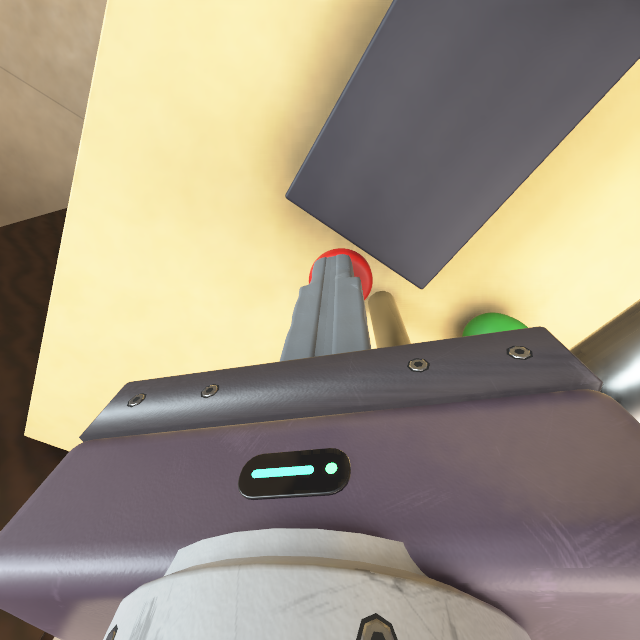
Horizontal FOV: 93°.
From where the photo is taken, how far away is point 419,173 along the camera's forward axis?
17.1 centimetres

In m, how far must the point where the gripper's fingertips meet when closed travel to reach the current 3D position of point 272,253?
0.088

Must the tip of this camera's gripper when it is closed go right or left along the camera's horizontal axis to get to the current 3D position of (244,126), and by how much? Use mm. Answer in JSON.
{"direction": "left", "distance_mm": 60}

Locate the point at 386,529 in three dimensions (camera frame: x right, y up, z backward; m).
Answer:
(0.009, -0.028, -0.041)

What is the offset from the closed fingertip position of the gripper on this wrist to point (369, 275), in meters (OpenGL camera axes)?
(0.021, 0.000, 0.000)

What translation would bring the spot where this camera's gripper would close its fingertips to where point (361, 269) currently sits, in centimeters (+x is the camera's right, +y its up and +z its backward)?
(1.5, 0.3, 0.2)

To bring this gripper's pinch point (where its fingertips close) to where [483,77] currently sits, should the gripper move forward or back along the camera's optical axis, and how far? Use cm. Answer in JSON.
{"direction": "back", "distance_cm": 3.6}

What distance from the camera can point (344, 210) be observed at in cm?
18.3

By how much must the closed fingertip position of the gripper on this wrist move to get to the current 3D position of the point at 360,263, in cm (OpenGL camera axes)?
(1.5, 0.6, 0.4)

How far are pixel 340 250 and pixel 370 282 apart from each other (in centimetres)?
2.7

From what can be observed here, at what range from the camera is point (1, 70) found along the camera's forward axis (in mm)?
879

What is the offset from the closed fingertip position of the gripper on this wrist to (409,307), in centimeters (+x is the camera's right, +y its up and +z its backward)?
(7.1, -1.6, -8.9)

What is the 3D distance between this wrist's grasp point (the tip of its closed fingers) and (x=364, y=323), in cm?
8.2

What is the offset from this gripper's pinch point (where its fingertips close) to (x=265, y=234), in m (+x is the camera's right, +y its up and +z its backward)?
(-0.053, 0.041, -0.059)

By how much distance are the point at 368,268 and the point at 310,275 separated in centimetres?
3.5

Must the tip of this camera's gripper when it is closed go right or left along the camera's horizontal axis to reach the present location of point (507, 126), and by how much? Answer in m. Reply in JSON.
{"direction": "right", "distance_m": 0.088}

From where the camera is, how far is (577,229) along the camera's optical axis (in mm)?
232

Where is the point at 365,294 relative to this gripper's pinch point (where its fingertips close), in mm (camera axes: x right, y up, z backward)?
(19, -11, -6)

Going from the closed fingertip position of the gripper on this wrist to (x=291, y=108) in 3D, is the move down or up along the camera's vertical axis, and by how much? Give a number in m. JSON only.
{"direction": "up", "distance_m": 0.111}
